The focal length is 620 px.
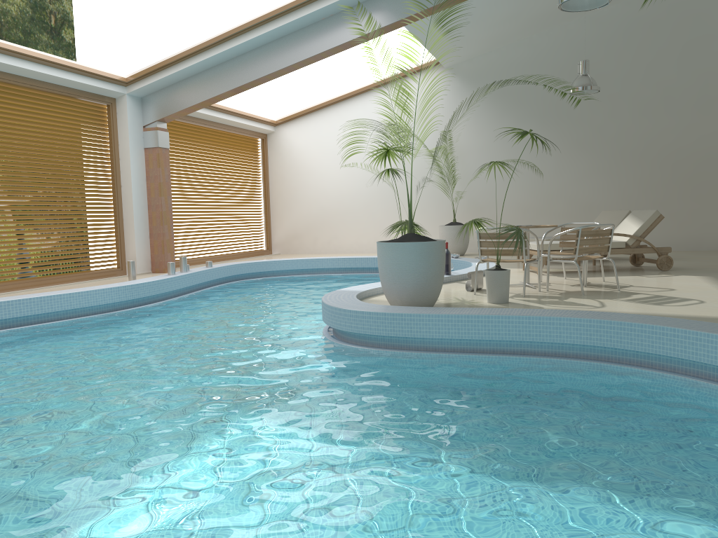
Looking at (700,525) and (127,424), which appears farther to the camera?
(127,424)

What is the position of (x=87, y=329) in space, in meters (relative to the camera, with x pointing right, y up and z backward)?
(-2.98, -0.67, -6.83)

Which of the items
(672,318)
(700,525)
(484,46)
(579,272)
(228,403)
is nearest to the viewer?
(700,525)

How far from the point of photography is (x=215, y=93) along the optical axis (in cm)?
1028

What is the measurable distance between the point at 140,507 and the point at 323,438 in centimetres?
101

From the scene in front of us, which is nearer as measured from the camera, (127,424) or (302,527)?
(302,527)

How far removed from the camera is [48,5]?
19951 millimetres

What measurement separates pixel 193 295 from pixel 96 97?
3.66 m

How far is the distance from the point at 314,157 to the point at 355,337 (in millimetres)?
10154

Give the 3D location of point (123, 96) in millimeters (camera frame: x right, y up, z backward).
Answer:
(-3968, 2906, -10456)

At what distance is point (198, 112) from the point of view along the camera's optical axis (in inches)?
488

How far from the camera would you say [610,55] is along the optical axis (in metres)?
12.7

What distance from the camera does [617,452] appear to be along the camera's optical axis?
9.63 feet

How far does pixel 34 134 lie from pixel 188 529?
871cm

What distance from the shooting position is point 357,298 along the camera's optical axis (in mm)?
6477

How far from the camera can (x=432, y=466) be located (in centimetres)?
285

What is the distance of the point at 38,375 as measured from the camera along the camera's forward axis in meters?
4.79

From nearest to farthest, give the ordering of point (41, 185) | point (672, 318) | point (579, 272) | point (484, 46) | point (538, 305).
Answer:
point (672, 318) < point (538, 305) < point (579, 272) < point (41, 185) < point (484, 46)

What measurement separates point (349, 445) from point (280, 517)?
78cm

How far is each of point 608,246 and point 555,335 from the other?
8.03 ft

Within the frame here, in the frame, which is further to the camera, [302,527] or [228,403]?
[228,403]

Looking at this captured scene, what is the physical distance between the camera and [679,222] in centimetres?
1257

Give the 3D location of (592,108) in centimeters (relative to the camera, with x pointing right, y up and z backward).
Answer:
(486, 333, -1292)
